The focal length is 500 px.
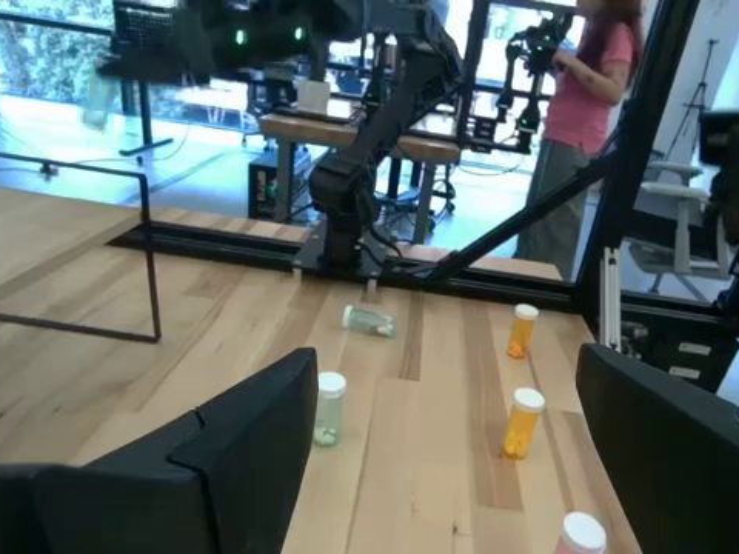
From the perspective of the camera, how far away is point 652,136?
60.2cm

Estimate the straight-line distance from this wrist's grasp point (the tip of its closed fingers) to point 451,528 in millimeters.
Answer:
311

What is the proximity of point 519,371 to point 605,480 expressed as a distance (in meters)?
0.16

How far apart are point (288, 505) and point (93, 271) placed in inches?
26.89

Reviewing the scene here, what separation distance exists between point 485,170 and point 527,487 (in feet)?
11.89

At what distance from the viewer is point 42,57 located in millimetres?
4210

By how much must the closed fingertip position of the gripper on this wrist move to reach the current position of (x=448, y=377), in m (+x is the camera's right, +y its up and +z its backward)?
(0.070, -0.091, -0.434)

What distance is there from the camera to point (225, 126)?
4529mm

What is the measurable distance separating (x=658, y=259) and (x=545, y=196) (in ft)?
6.32

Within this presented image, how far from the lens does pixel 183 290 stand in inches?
25.98

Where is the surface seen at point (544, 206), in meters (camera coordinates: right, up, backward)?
(0.238, 0.095, -0.664)

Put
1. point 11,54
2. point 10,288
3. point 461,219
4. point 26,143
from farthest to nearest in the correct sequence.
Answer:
point 11,54 → point 26,143 → point 461,219 → point 10,288

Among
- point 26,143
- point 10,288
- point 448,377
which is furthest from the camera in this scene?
point 26,143

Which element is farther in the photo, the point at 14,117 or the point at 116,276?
the point at 14,117

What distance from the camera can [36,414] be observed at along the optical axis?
43.3 centimetres

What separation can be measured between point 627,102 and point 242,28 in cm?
45.9

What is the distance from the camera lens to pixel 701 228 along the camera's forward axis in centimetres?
212.6

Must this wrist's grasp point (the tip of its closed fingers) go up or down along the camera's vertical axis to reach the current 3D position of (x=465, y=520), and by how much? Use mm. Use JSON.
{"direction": "down", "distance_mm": 166}

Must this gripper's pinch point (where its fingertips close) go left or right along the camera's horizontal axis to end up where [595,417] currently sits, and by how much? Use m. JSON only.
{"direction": "right", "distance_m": 0.027}

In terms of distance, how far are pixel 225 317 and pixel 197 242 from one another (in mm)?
211

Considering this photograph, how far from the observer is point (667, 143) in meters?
4.43

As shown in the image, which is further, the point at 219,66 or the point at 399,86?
the point at 399,86

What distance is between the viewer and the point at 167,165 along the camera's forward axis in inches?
158.42

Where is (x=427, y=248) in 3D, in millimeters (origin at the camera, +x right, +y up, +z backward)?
(105, 51, -893)

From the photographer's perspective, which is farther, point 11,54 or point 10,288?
point 11,54

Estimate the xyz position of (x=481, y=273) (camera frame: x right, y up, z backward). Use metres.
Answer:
(0.174, 0.006, -0.764)

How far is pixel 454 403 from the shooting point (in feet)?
1.64
